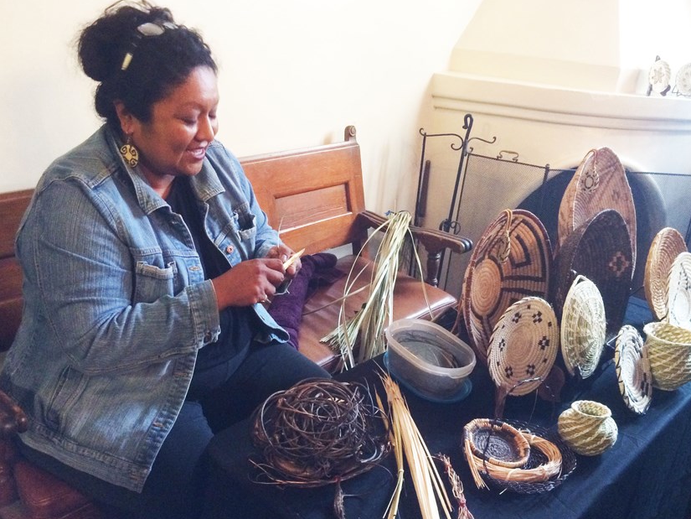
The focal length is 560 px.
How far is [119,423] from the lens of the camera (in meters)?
1.11

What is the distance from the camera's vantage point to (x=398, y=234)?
1.88 meters

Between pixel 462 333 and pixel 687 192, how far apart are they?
149 centimetres

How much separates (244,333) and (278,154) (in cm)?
77

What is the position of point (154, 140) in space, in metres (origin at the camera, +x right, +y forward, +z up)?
(-0.39, 1.17, 0.24)

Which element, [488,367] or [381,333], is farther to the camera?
[381,333]

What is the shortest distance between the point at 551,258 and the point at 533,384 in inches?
13.0

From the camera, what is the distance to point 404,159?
2596 millimetres

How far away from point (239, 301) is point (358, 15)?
4.55 ft

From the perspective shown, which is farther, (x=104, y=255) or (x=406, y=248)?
(x=406, y=248)

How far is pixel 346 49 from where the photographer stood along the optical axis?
83.4 inches

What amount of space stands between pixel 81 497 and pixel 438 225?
2.01 meters

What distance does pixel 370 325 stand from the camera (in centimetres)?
163

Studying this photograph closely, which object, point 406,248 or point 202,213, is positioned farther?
point 406,248

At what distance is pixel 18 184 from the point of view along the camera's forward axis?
4.62 feet

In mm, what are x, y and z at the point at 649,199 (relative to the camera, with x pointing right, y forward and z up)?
(1259, 2339, 246)

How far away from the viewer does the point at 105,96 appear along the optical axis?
3.82 ft

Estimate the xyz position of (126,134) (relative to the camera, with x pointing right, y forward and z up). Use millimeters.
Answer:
(-456, 1187, 260)

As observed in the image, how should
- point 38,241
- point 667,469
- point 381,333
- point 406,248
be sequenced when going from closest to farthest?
1. point 38,241
2. point 667,469
3. point 381,333
4. point 406,248

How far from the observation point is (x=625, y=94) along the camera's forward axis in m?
2.23

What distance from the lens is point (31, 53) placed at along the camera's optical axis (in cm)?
135

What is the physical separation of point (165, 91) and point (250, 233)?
44 cm

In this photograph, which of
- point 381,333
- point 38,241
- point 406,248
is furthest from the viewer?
point 406,248
